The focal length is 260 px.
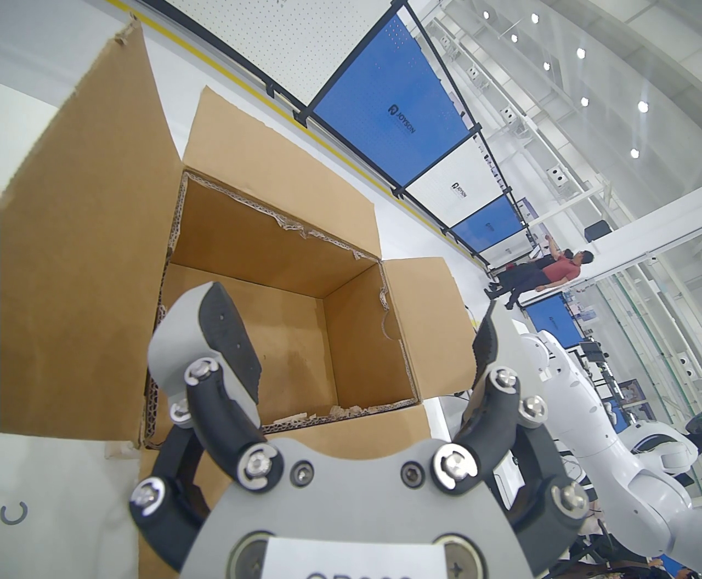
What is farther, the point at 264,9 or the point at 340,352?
the point at 264,9

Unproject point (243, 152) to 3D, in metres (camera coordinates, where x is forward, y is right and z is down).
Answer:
(0.288, -0.129, -0.156)

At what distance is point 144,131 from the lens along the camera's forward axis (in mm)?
160

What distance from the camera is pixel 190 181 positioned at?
0.794 feet

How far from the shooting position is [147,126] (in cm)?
16.4

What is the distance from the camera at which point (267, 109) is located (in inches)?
75.84

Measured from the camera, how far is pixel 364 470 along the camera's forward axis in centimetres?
6.0

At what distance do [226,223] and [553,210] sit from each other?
21.983ft

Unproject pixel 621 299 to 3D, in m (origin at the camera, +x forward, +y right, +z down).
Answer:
(5.253, 5.624, 0.205)

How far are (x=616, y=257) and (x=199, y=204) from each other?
6108 mm

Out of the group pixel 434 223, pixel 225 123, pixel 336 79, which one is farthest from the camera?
pixel 434 223

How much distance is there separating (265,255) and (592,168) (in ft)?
23.638

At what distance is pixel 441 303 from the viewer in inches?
16.79

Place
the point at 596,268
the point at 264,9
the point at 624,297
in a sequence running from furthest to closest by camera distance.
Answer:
the point at 624,297 > the point at 596,268 > the point at 264,9

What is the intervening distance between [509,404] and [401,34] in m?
2.578

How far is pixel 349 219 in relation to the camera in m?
0.406

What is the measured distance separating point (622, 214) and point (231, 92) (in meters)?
6.778

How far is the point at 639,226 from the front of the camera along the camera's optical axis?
12.833 feet

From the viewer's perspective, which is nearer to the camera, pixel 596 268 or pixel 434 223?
pixel 434 223

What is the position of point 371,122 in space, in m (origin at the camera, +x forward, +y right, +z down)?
(2.401, 0.128, -1.565)

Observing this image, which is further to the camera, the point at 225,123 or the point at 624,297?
the point at 624,297

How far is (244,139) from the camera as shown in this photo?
0.295 metres

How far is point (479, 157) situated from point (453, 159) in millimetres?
311
